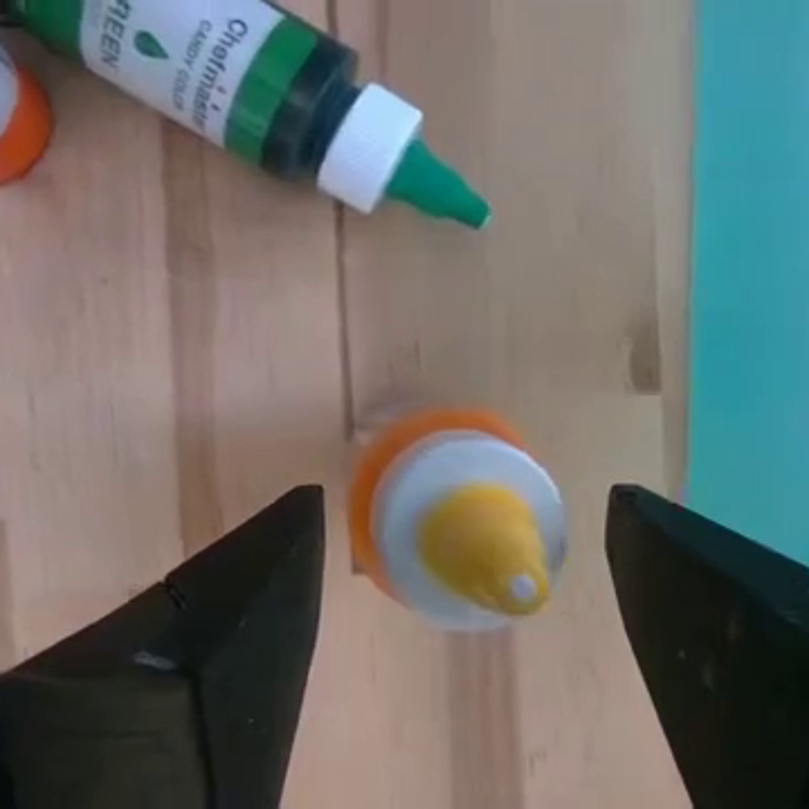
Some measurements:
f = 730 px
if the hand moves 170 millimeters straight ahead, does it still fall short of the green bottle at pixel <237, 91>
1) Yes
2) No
2)
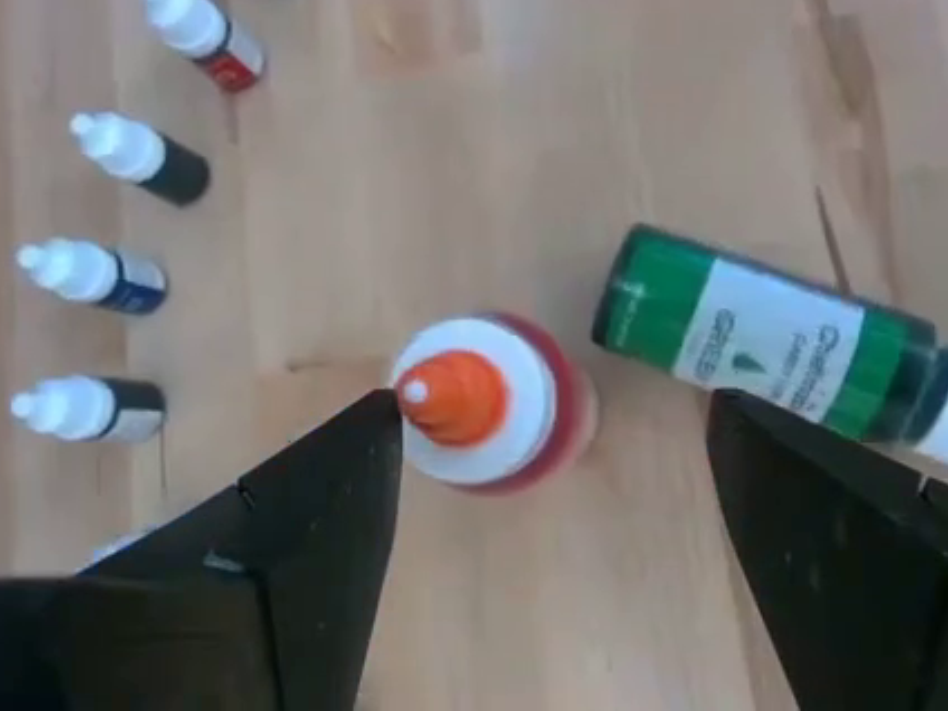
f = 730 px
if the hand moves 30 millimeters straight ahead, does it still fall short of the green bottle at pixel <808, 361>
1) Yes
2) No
1)
